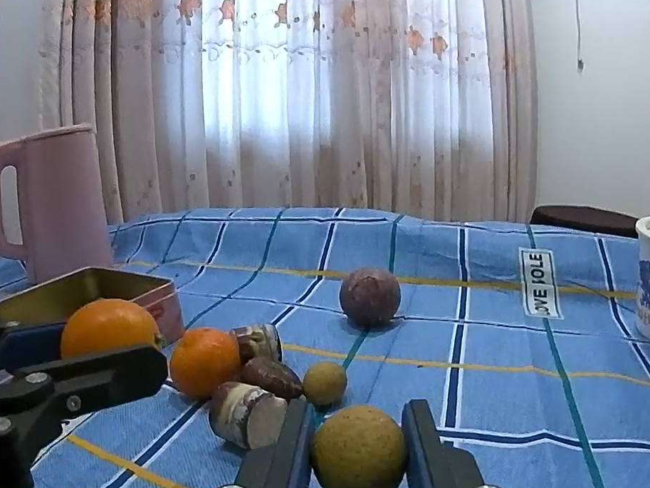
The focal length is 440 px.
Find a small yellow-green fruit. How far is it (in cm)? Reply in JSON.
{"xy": [327, 380], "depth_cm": 25.5}
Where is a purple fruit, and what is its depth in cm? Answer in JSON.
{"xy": [370, 293], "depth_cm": 34.9}
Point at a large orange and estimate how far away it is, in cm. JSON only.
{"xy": [204, 360], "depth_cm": 25.3}
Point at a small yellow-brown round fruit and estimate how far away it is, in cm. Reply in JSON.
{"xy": [358, 454], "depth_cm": 10.0}
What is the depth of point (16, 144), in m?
0.430
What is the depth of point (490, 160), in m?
2.072
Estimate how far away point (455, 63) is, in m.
1.820
